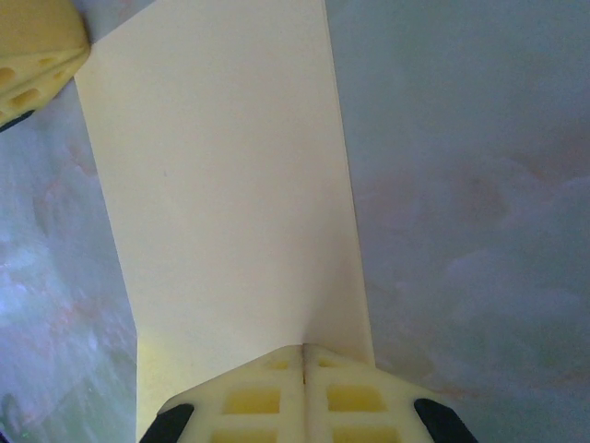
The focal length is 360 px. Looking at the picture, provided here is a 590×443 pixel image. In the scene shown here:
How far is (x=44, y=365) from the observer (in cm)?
22.8

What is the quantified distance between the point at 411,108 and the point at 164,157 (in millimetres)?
75

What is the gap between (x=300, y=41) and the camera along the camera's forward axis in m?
0.07

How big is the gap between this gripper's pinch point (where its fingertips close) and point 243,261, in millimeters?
31

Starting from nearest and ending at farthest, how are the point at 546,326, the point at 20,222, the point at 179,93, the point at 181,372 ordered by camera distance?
the point at 546,326 → the point at 179,93 → the point at 181,372 → the point at 20,222

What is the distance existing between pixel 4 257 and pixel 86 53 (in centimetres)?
17.3

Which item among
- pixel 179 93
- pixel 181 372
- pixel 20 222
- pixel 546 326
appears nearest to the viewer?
pixel 546 326

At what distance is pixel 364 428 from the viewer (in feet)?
0.19

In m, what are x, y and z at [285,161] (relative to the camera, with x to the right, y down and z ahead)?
(-0.003, -0.014, 0.084)

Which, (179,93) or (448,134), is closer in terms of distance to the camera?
(448,134)

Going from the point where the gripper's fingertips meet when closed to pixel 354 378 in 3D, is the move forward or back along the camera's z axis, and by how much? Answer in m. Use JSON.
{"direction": "back", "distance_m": 0.021}

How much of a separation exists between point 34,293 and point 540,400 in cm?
24.2

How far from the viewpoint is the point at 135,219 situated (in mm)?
126

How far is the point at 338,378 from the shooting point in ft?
0.24

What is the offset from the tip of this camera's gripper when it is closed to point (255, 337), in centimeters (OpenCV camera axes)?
(-1.4, -0.3, 1.1)

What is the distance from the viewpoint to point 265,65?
80 mm

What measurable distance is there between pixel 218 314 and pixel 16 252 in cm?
16.9

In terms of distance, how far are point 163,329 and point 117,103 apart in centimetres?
8.1

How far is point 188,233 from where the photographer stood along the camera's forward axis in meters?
0.11

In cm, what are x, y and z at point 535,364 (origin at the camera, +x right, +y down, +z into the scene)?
(4.3, 2.5, 6.4)

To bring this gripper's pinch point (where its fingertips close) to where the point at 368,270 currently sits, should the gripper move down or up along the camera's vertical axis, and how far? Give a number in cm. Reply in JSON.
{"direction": "up", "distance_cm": 2.6}

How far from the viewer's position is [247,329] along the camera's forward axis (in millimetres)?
106

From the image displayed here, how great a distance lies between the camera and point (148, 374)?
0.487ft

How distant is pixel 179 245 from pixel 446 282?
0.266 feet

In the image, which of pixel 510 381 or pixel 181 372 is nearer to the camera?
pixel 510 381

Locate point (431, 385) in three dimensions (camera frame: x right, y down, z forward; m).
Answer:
(0.029, 0.035, 0.076)

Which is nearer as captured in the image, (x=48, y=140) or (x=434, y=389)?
(x=434, y=389)
